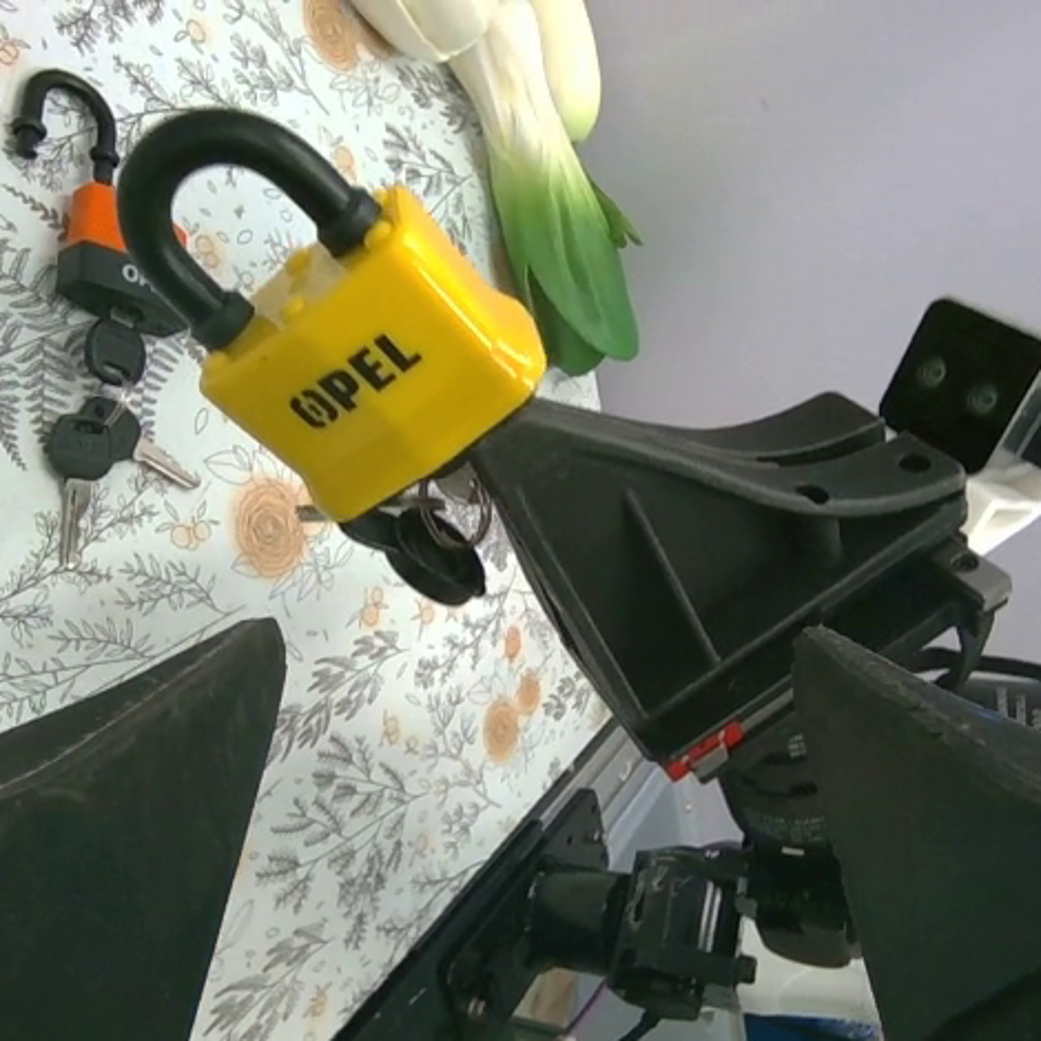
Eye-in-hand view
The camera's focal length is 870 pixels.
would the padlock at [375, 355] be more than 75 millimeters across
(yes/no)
No

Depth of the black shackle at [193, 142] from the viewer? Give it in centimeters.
Around 11.8 centimeters

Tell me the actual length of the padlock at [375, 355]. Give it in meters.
Around 0.064 meters

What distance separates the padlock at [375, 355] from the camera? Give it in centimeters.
Around 13.2 centimeters

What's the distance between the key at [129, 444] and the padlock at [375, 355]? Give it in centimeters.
Around 23.0 centimeters

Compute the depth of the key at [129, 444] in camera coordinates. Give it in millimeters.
Around 322 millimeters

